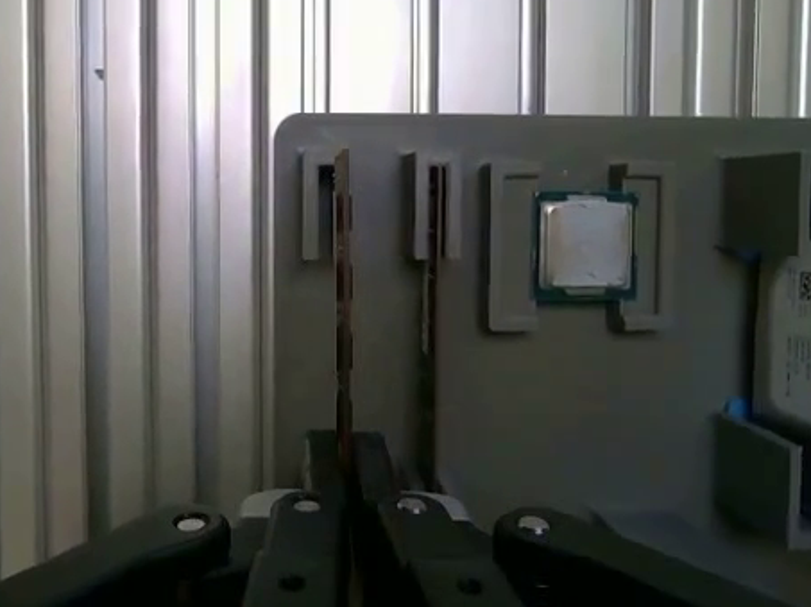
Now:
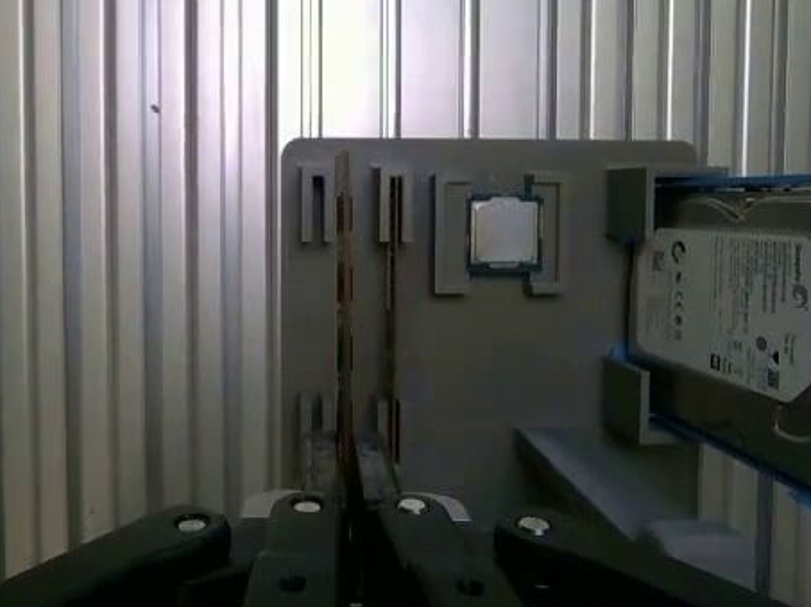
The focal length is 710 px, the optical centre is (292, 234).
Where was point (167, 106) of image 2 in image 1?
[115, 70]
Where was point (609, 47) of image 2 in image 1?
out of view
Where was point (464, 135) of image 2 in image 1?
[525, 112]
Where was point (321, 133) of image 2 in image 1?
[329, 107]
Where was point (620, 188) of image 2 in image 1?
[745, 184]
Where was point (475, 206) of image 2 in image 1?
[546, 209]
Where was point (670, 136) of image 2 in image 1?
[805, 114]
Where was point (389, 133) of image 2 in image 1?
[422, 108]
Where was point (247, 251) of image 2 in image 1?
[227, 271]
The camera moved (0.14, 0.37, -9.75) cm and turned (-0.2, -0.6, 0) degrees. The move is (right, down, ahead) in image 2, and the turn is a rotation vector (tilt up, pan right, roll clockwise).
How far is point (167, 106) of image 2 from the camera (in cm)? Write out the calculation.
Same point in image 1: (115, 70)
Lens distortion: small
With the camera's turn undone = (115, 70) rotated by (0.2, 0.6, 0) degrees = (123, 68)
Disparity in x = 123 − 167 = -44 px
Pixels from centre = 123 − 292 = -169 px
Depth = (focal length × move right − pixels from centre × move ahead) ÷ disparity = (710 × 0.14 − (-169) × (-9.75)) ÷ (-44) = (99.4 − 1647.75) ÷ (-44) = -1548.35 ÷ (-44) = 35.2 cm
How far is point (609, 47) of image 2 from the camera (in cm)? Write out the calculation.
Same point in image 1: out of view, so can't triangulate
Depth by eye ≈ 34.9 cm
